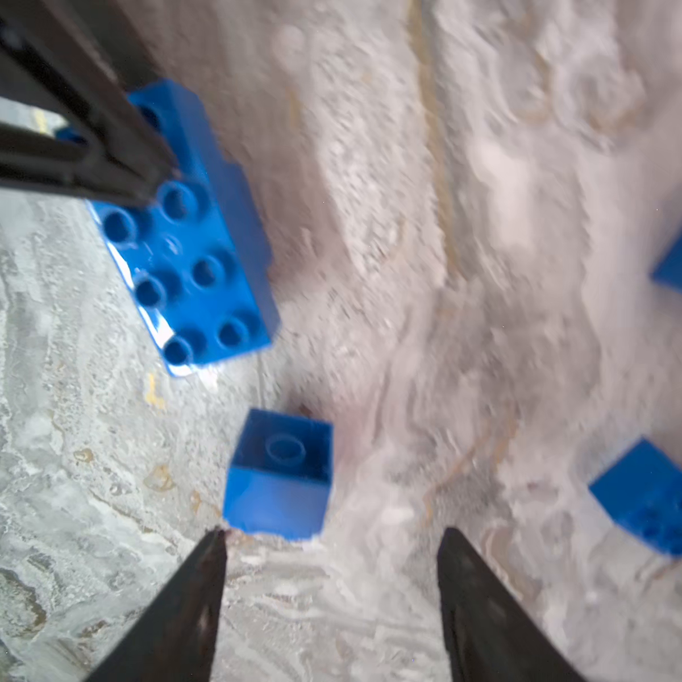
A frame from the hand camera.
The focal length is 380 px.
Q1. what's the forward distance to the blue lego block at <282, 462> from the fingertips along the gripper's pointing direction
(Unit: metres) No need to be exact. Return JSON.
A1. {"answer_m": 0.03}

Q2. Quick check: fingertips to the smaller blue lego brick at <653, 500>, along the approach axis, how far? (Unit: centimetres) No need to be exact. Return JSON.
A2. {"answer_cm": 4}

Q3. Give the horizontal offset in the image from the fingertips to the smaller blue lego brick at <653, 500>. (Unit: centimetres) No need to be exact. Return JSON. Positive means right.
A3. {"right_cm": 13}

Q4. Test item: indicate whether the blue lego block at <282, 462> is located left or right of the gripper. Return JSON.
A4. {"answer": "left"}

